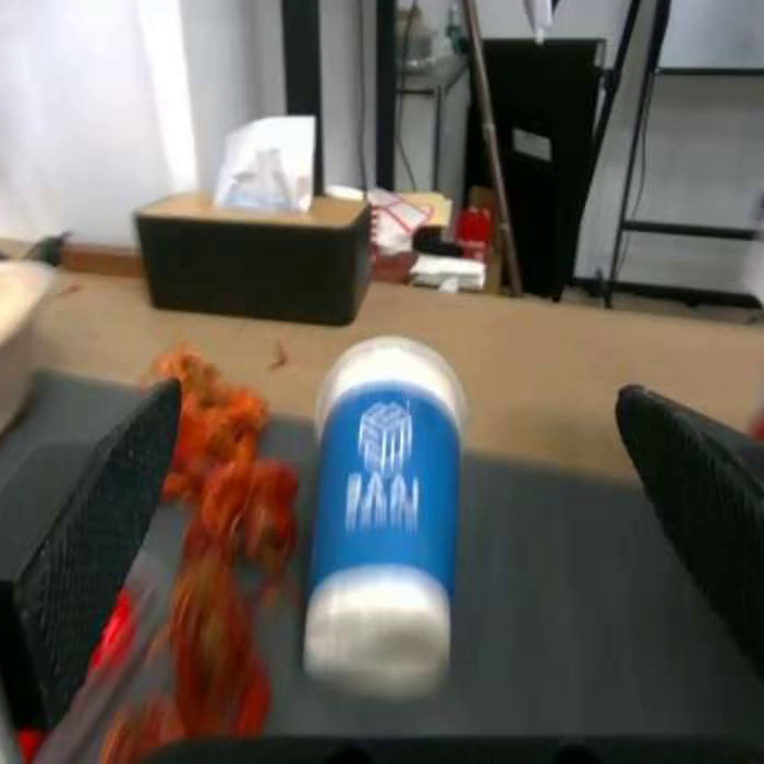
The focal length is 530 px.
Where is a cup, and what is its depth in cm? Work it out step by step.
Pixel: (385, 490)
Endpoints: (314, 512), (457, 521)
Size in the image = sqrt((457 - 314)^2 + (521 - 512)^2) = 143 px
Real size: about 7.1 cm
Depth = focal length * real size / size in the image = 530 * 7.1 / 143 = 26.3 cm
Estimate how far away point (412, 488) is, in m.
0.250
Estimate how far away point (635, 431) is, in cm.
11.3
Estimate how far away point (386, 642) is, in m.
0.220
